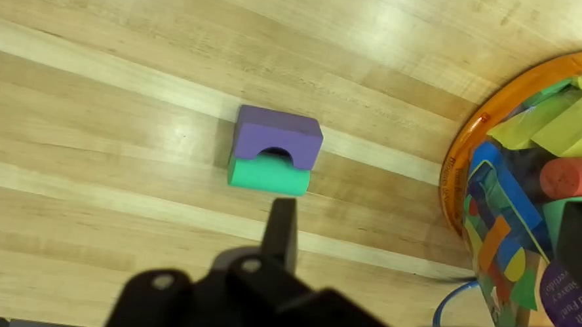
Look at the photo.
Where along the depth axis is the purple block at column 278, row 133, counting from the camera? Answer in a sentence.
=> The camera sees the purple block at column 278, row 133 at a depth of 431 millimeters.
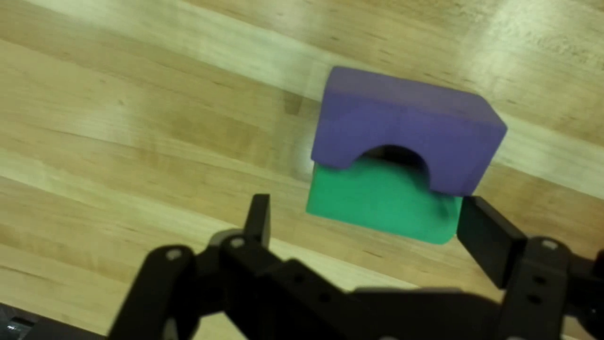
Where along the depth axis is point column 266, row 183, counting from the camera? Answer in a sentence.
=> The camera sees point column 266, row 183 at a depth of 218 millimeters.
